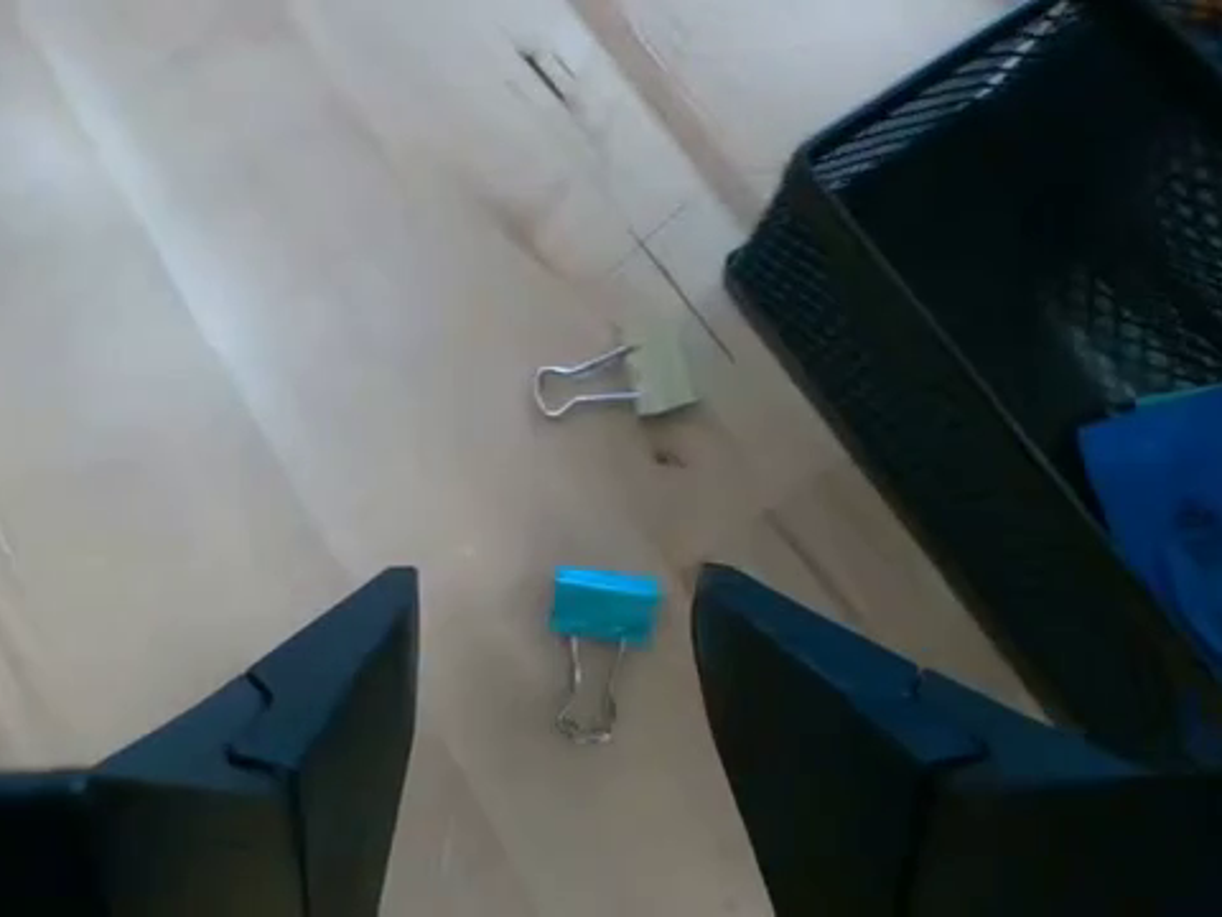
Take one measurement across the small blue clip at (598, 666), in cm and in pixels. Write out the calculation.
Actual size ≈ 2.5 cm
Edge pixels: (590, 741), (608, 574)
Size in the image = √((608 − 590)² + (741 − 574)²) = 168 px
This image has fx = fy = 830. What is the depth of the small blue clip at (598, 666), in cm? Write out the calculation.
Distance = focal length × actual size ÷ size in the image = 830 × 2.5 ÷ 168 = 12.4 cm
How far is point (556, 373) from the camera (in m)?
0.14
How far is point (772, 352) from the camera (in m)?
0.14
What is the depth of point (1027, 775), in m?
0.06
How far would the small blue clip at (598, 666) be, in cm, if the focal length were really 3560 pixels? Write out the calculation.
Distance = focal length × actual size ÷ size in the image = 3560 × 2.5 ÷ 168 = 53.0 cm
